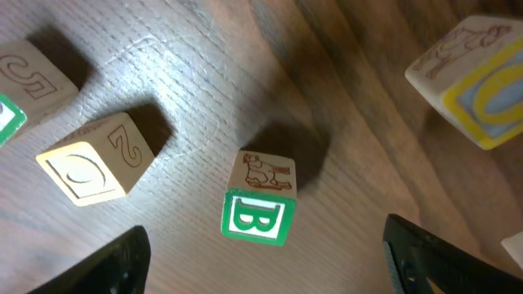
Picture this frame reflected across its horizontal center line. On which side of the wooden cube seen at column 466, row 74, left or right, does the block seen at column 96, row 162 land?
left
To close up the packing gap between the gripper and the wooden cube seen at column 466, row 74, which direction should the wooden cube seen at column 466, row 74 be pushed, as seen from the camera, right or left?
left
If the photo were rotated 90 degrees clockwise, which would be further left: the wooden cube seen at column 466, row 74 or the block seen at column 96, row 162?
the block
